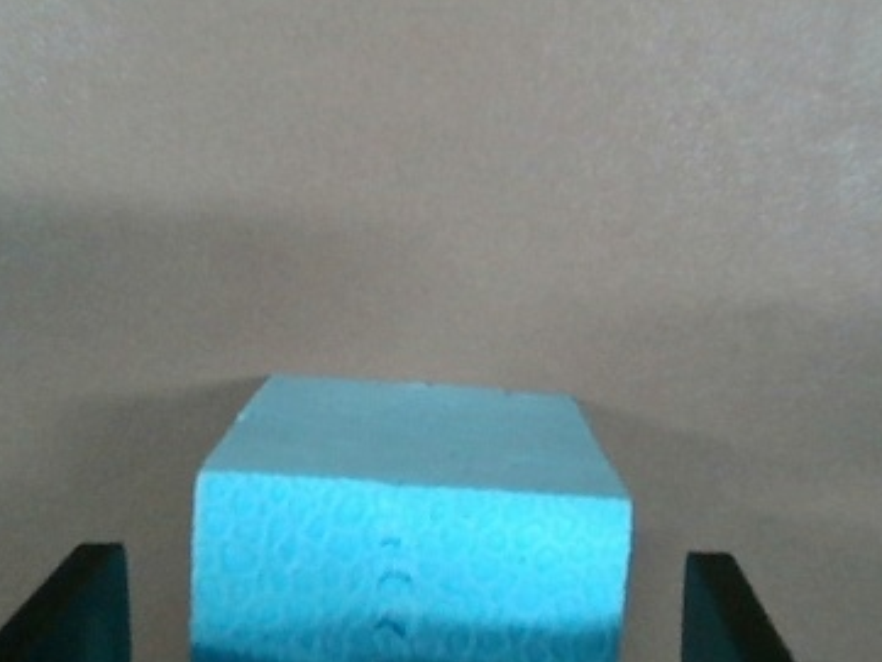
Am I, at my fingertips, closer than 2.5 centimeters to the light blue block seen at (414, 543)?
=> No.
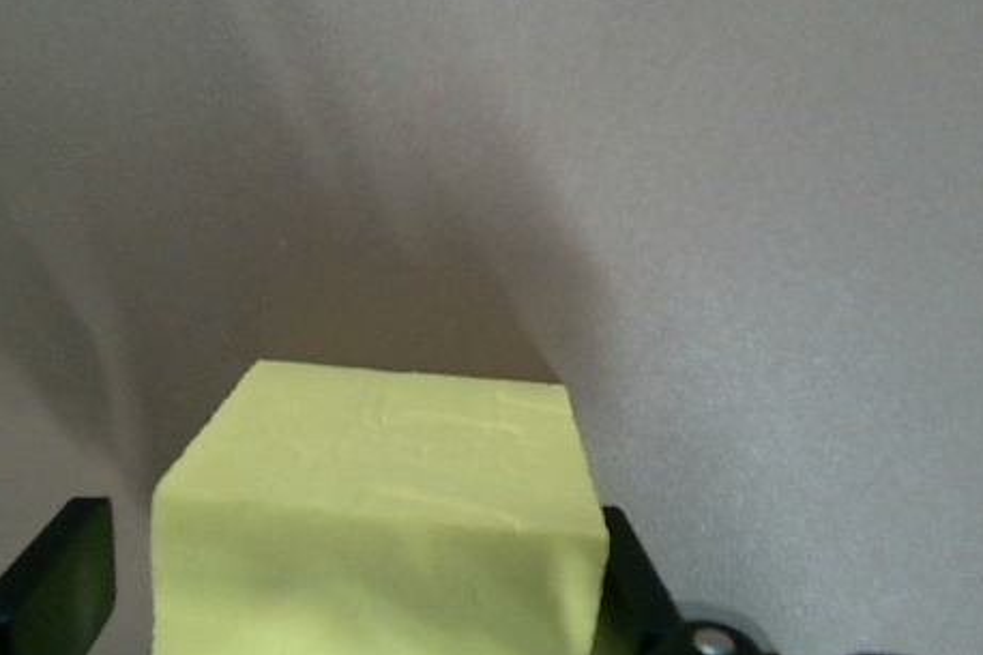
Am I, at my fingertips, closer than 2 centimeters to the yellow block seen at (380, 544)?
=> No.
